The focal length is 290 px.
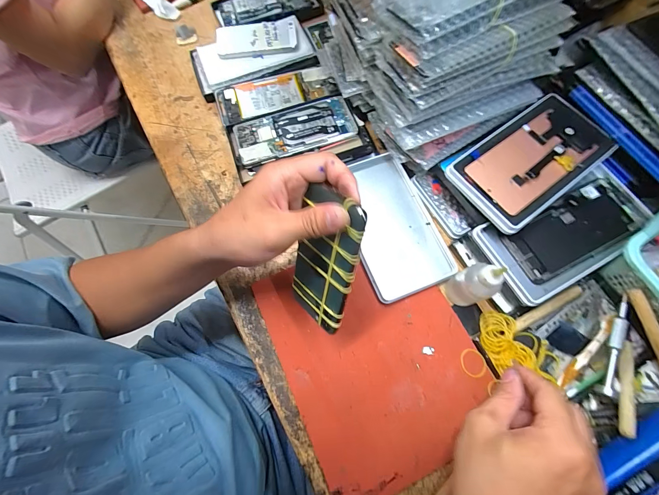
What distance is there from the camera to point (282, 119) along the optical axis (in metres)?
0.41

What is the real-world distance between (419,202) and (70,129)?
0.69 metres

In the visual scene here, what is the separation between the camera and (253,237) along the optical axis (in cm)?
22.4

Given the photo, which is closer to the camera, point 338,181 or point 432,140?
point 338,181

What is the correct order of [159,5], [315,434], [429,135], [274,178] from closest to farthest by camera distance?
[274,178] < [315,434] < [429,135] < [159,5]

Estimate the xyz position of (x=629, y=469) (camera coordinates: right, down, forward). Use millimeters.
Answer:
(256, 189, 250)

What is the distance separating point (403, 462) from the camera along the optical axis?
29.3cm

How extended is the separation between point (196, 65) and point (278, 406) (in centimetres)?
49.7

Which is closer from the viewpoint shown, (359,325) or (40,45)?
(359,325)

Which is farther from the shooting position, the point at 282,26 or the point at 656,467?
the point at 282,26

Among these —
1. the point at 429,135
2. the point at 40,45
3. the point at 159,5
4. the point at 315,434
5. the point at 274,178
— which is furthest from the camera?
the point at 159,5

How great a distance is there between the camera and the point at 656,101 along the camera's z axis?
0.912ft

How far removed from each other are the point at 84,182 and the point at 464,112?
2.825 ft

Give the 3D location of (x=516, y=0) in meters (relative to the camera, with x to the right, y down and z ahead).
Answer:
(0.177, -0.232, 0.277)

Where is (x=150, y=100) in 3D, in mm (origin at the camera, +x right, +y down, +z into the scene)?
(-275, -226, 451)

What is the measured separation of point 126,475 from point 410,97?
0.44m

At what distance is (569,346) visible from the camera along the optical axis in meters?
0.33

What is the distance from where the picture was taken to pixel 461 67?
0.29 meters

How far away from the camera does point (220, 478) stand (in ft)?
0.97

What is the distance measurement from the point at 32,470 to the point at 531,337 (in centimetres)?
43.6

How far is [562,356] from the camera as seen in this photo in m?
0.32

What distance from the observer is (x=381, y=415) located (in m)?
0.31

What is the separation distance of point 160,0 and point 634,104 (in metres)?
0.68
